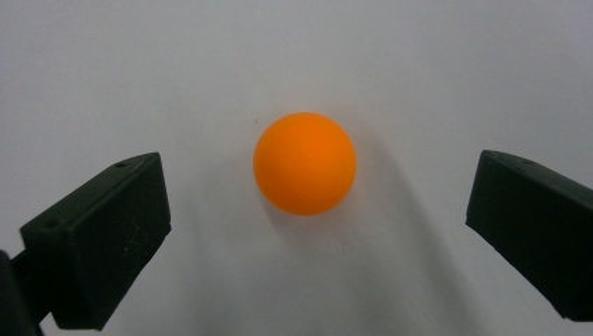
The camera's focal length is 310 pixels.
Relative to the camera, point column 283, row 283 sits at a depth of 13.4 cm.
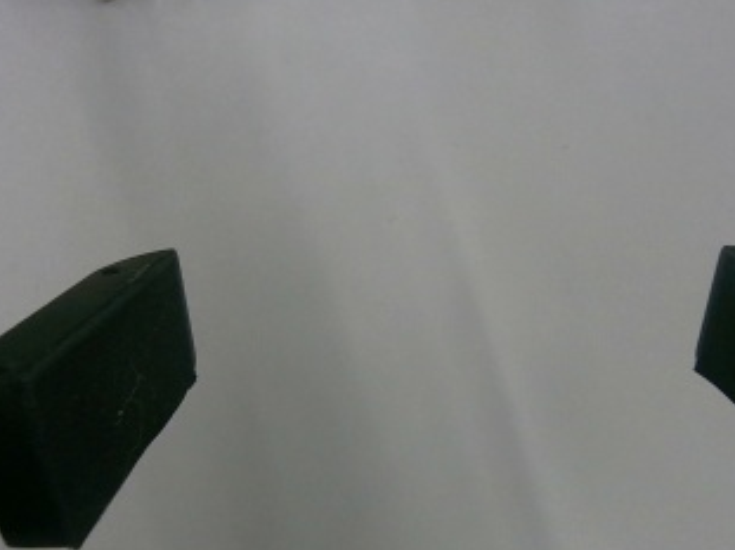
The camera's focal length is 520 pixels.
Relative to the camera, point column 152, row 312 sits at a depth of 7.8 cm.
